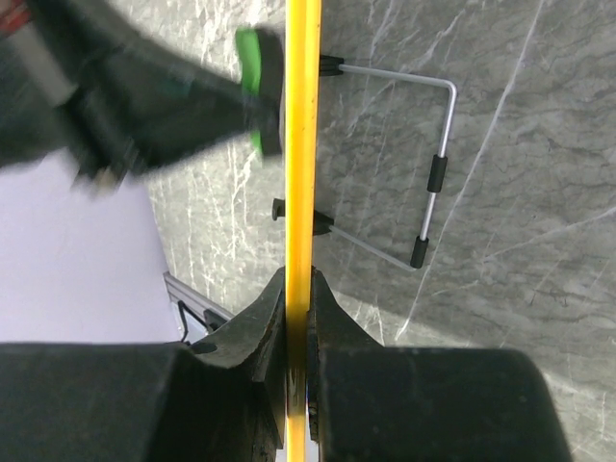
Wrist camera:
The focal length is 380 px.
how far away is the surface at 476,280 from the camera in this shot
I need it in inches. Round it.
Roughly 11 inches.

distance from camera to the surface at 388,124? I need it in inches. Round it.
Roughly 12 inches.

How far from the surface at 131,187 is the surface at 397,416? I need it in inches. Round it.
Roughly 33 inches.

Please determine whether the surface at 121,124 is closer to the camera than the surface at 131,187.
Yes.

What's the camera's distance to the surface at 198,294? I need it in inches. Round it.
Roughly 29 inches.

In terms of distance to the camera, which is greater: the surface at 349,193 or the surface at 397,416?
The surface at 349,193.

